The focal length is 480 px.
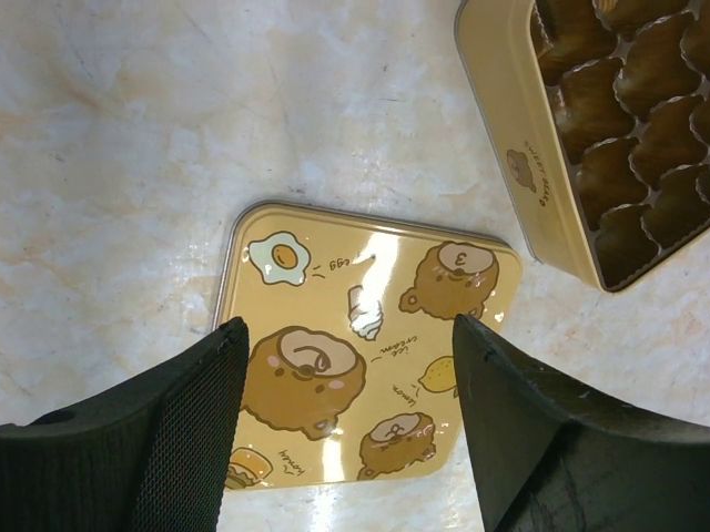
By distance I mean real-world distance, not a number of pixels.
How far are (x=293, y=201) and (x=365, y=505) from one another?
0.799 feet

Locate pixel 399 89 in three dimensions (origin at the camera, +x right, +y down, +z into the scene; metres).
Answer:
(0.024, -0.094, 0.254)

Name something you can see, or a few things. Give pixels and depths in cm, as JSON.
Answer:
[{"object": "yellow lid", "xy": [362, 300], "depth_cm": 27.8}]

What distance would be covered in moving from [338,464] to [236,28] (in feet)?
0.871

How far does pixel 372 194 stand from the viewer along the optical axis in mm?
270

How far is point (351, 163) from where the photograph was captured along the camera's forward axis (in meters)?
0.260

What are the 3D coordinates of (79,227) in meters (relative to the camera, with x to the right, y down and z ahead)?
(-0.131, -0.018, 0.226)

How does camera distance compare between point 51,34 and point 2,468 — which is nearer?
point 2,468

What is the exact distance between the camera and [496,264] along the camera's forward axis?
29.8 cm

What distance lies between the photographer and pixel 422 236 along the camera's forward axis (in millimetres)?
275

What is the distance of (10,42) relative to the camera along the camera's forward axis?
192mm

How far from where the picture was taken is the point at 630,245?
0.277 meters

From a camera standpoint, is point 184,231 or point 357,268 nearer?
point 184,231

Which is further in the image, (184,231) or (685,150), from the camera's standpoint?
(685,150)

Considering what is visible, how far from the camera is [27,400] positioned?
0.247m

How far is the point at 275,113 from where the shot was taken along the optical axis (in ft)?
0.778

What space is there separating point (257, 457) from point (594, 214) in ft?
0.792

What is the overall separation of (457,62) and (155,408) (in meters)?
0.242
